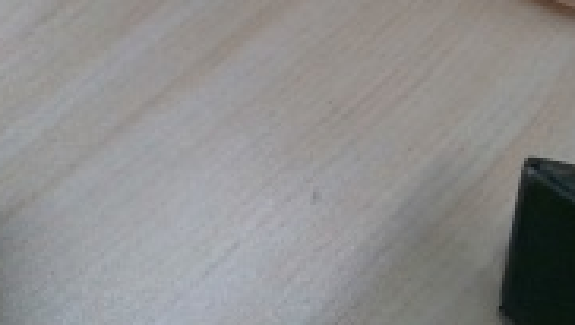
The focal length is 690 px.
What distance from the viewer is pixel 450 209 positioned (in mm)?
150

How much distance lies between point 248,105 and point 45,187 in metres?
0.047

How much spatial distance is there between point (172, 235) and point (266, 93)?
4.0 cm

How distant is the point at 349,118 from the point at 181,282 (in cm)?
5.3

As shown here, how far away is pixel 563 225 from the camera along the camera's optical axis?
0.315 ft

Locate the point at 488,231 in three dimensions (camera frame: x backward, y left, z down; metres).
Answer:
(-0.149, -0.040, 0.014)

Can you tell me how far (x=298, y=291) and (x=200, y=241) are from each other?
2.1 centimetres

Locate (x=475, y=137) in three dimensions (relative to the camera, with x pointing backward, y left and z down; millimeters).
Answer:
(-160, -40, -6)

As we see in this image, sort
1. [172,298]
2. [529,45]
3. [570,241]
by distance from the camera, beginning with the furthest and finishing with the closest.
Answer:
[529,45] > [172,298] > [570,241]

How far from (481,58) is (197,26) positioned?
0.067 metres

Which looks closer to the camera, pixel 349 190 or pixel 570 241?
pixel 570 241

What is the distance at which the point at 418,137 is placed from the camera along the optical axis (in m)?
0.157

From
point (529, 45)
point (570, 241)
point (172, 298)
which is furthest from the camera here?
point (529, 45)

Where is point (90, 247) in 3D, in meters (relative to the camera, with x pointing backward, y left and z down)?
(-0.130, 0.039, 0.017)

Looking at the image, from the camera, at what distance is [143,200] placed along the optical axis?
0.137 m

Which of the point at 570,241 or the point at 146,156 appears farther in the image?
the point at 146,156

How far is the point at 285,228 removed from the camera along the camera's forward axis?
141mm

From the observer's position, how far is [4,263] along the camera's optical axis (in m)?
0.125

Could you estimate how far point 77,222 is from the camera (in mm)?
132

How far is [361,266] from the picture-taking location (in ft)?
0.460

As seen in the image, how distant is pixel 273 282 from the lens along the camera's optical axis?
0.443ft

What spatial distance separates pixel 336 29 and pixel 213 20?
1.15 inches
